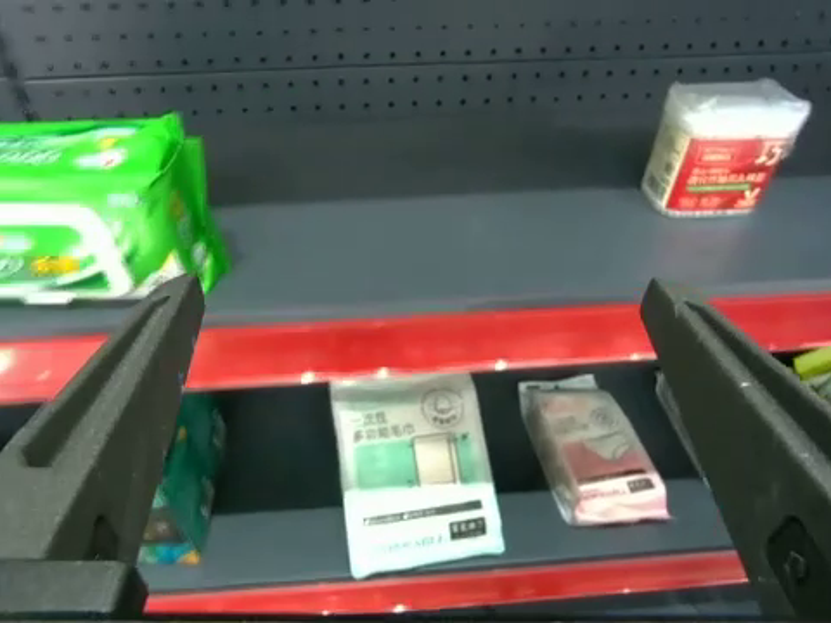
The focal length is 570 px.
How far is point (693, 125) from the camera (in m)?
0.401
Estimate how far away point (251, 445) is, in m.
0.827
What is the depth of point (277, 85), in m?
0.583
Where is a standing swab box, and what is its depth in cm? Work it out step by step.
Location: (722, 147)
Endpoints: (706, 215), (744, 82)
Apparent size = sqrt((744 - 706)^2 + (215 - 82)^2) = 138 px
True size: about 9.8 cm
Depth = focal length * true size / apparent size = 570 * 9.8 / 138 = 40.5 cm
